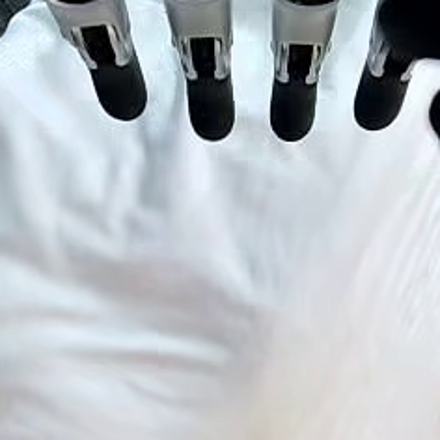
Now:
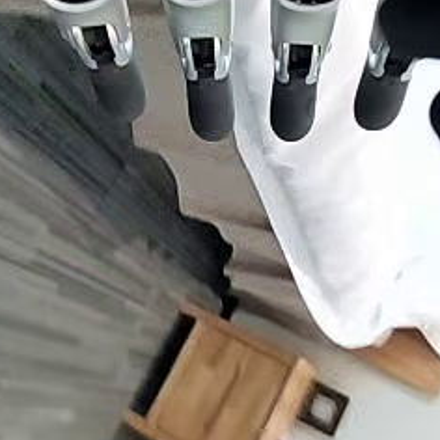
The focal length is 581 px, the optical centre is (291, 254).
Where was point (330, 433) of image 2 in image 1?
out of view
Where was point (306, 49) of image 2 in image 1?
on the gripper
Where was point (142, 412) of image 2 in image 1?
out of view
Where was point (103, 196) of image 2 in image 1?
out of view
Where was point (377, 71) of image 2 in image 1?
on the gripper
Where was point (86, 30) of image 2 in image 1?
on the gripper
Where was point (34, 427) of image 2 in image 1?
out of view
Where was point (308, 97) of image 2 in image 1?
on the gripper
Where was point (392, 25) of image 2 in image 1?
on the gripper
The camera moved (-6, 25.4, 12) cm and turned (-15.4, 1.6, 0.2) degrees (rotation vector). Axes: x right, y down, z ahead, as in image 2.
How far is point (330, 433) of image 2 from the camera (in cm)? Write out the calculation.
Same point in image 1: out of view, so can't triangulate
Estimated depth ≈ 178.7 cm
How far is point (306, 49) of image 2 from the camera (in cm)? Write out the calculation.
Same point in image 1: it moves with the camera, so can't triangulate
Estimated depth ≈ 15.1 cm
